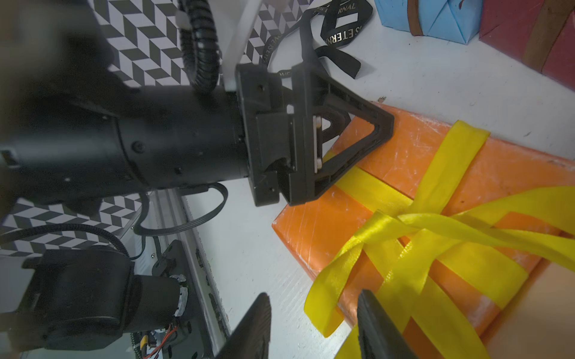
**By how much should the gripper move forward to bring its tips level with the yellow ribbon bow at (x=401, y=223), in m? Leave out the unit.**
0.032

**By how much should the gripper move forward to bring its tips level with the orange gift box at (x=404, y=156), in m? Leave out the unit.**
0.068

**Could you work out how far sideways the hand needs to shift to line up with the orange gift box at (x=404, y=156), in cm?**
right by 6.5

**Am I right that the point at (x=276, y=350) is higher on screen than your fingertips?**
no

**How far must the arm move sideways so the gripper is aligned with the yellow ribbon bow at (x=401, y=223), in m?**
right by 0.053

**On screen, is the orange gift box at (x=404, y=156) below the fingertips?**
no

